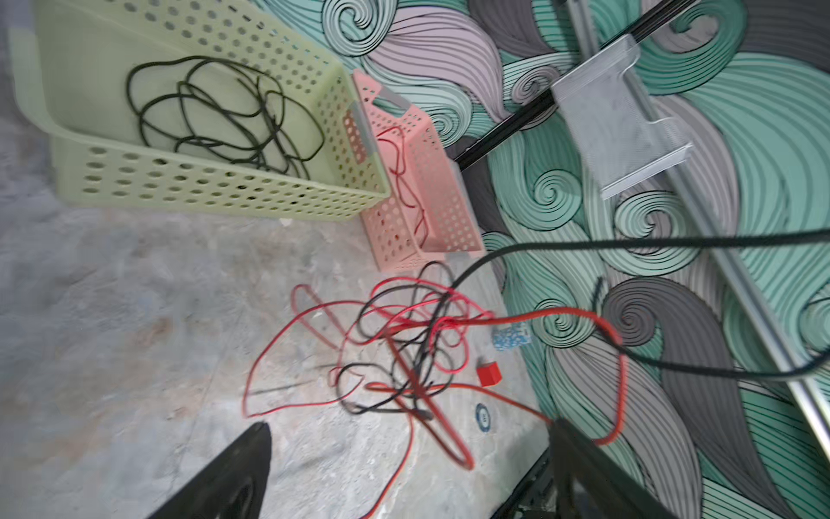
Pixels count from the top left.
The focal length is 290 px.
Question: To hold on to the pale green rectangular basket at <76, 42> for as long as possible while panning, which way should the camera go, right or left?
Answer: Left.

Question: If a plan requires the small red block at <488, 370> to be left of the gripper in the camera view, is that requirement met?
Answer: No.

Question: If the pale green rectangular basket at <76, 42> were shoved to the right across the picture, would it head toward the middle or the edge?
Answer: The middle.

